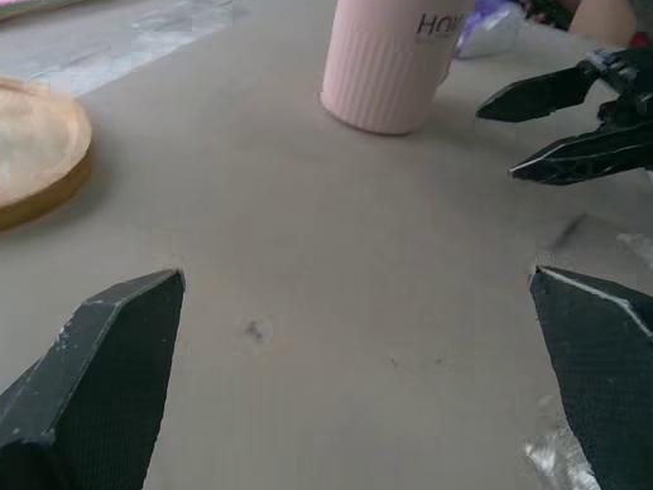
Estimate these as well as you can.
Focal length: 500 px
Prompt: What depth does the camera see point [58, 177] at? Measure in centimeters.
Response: Around 22.8 cm

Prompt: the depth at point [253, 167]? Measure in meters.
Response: Around 0.286 m

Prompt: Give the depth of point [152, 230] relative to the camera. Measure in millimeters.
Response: Around 230 mm

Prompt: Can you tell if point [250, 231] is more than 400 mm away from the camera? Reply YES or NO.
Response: NO

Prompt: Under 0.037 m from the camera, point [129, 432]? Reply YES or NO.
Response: NO

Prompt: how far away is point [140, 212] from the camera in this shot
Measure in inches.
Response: Around 9.3 in

